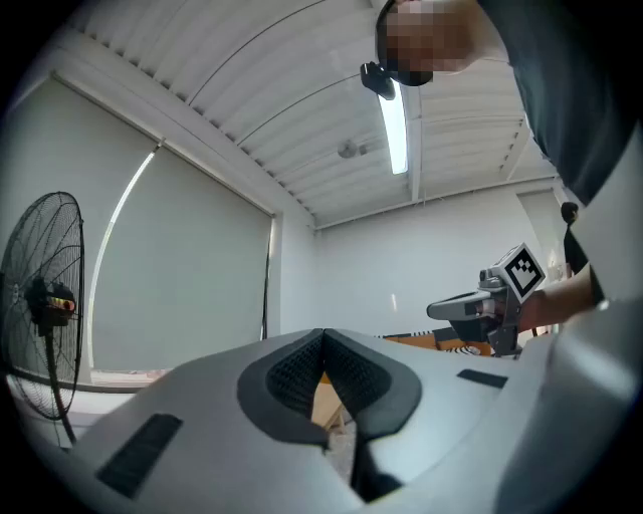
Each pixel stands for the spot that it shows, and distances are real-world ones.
### The spot at pixel [344, 167] to the spot at pixel [449, 245], how far?
1.86 m.

### What's the depth to the spot at pixel [406, 182]?
2.07 m.

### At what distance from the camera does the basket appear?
I can't spot any basket.

### Any ceiling tube lamp in view?
Yes.

